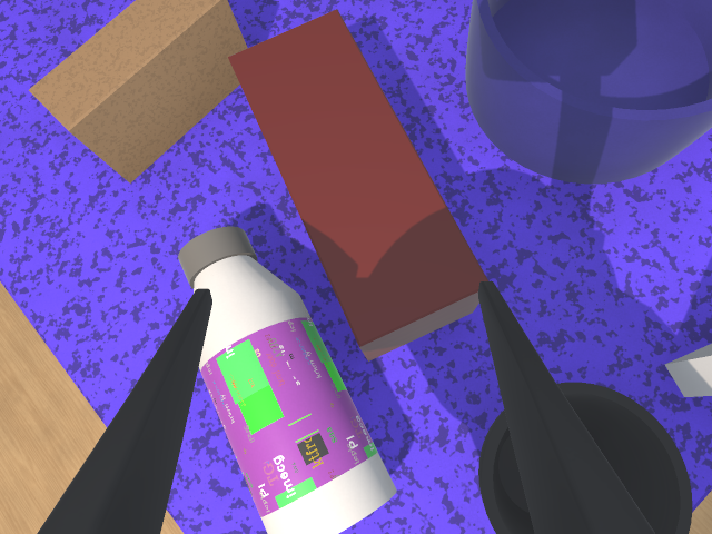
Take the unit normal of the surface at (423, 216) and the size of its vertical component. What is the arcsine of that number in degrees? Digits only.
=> 90
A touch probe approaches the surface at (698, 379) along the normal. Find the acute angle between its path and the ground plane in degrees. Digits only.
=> 0
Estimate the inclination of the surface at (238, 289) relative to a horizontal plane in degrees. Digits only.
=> 29
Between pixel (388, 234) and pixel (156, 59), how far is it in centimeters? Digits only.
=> 12.9
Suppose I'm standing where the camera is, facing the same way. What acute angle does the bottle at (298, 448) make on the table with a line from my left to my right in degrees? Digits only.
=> 63
